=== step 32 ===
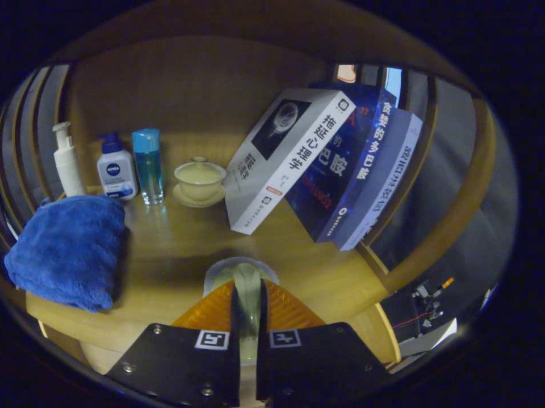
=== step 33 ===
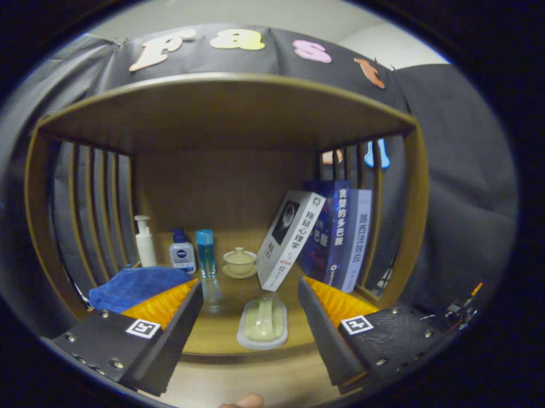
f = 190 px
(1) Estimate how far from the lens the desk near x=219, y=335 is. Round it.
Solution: 21 cm
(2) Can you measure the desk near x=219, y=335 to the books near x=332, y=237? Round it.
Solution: 28 cm
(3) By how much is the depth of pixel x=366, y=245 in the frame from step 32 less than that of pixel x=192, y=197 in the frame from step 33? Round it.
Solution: 20 cm
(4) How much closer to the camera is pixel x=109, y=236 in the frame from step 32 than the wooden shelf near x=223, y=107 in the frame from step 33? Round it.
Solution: 7 cm
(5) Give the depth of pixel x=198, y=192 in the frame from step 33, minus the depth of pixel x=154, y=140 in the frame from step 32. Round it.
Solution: 26 cm
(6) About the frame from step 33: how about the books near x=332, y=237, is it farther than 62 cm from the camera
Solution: No
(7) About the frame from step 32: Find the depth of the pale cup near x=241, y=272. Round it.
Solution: 14 cm
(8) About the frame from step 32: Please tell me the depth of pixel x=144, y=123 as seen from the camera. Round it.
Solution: 24 cm
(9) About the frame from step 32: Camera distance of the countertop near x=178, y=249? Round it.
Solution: 20 cm
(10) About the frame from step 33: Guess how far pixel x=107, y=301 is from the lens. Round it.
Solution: 16 cm
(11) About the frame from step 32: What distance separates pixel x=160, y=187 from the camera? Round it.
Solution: 26 cm
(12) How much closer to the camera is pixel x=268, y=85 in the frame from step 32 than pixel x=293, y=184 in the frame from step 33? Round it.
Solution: 25 cm
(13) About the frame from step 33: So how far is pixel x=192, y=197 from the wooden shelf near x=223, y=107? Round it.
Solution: 32 cm
